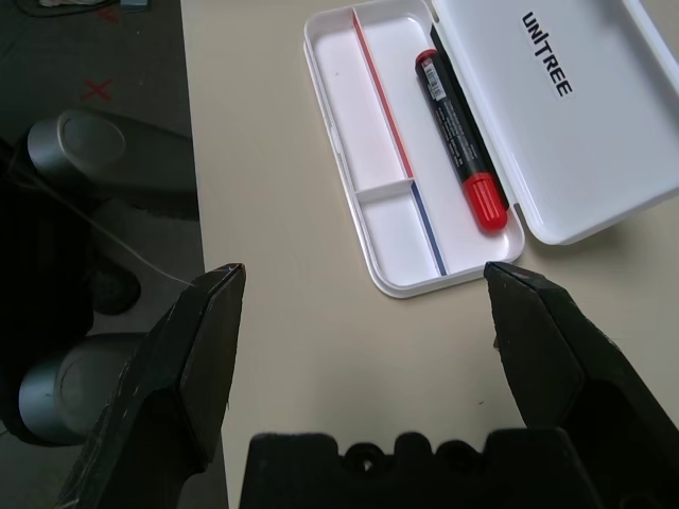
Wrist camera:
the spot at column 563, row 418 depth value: 81 mm
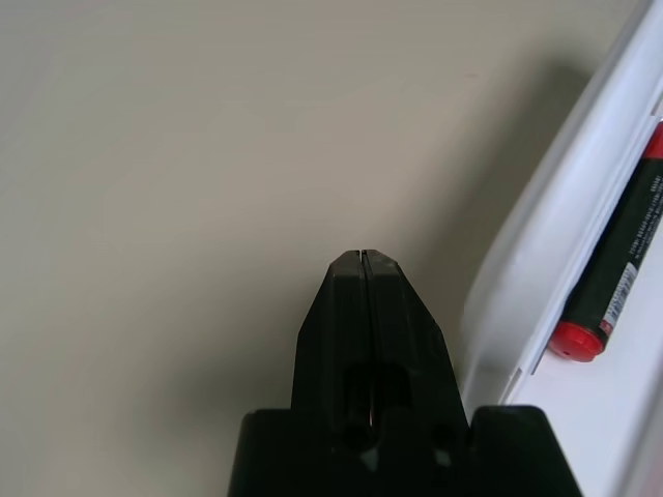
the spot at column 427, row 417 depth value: 62 mm
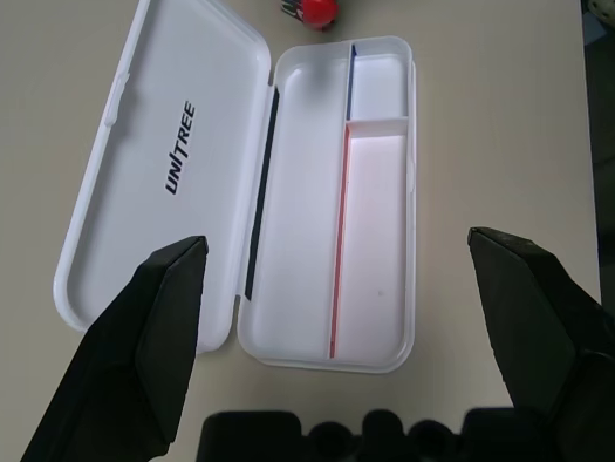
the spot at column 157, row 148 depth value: 224 mm
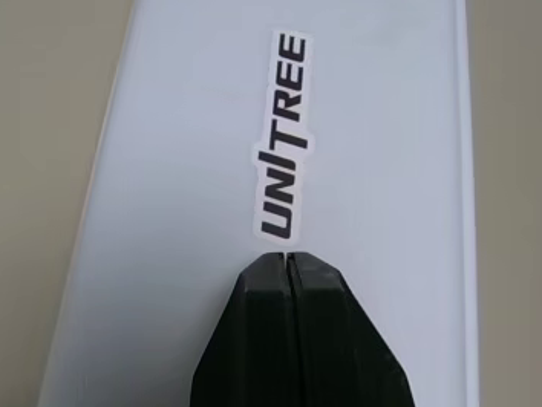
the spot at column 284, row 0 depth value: 151 mm
